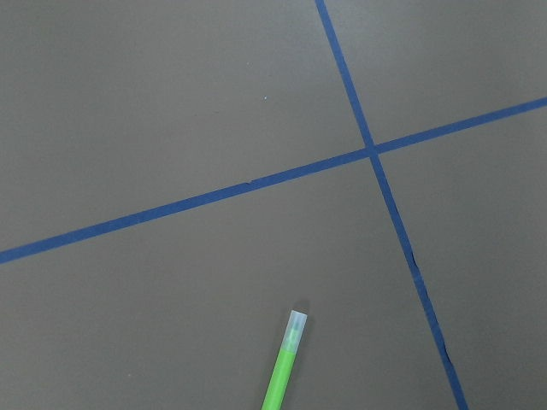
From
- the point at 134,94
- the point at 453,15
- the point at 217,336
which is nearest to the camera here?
the point at 217,336

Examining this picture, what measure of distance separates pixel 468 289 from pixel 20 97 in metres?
0.475

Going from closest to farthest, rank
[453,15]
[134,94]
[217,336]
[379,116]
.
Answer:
1. [217,336]
2. [134,94]
3. [379,116]
4. [453,15]

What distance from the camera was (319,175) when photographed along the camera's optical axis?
1.314 feet

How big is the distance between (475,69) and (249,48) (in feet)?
0.845

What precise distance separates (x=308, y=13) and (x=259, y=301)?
0.308m

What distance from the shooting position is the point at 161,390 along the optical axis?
1.136ft

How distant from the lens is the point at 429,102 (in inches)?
17.10

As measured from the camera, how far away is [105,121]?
0.376 meters

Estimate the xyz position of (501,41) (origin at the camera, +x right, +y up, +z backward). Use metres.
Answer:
(0.267, 0.194, -0.462)

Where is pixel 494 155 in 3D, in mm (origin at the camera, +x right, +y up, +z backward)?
(243, 56, -436)

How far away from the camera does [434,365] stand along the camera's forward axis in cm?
38.7

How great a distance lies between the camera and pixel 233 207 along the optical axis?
382mm

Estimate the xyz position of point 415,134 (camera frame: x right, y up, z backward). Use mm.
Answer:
(152, 77, -425)

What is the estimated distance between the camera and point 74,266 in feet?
1.154

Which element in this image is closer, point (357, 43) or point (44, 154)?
point (44, 154)

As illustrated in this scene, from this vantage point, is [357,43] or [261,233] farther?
[357,43]

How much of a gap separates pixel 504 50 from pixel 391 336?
1.160ft

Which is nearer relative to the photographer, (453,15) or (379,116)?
(379,116)

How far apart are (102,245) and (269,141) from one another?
0.185m

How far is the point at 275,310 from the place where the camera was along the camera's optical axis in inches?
14.65

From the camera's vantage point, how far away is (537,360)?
405 millimetres

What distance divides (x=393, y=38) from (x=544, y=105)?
0.195 metres
